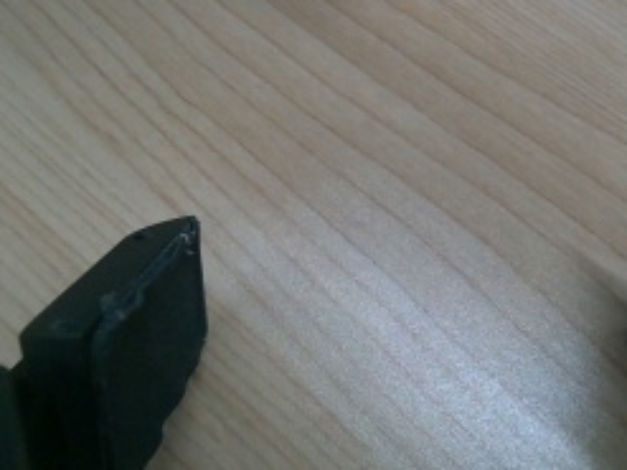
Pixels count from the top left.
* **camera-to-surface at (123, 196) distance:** 12.2 cm
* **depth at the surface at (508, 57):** 12.9 cm
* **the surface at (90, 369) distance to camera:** 6.0 cm
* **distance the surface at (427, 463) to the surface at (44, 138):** 10.7 cm
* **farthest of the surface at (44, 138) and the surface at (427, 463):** the surface at (44, 138)
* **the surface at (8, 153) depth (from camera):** 13.0 cm
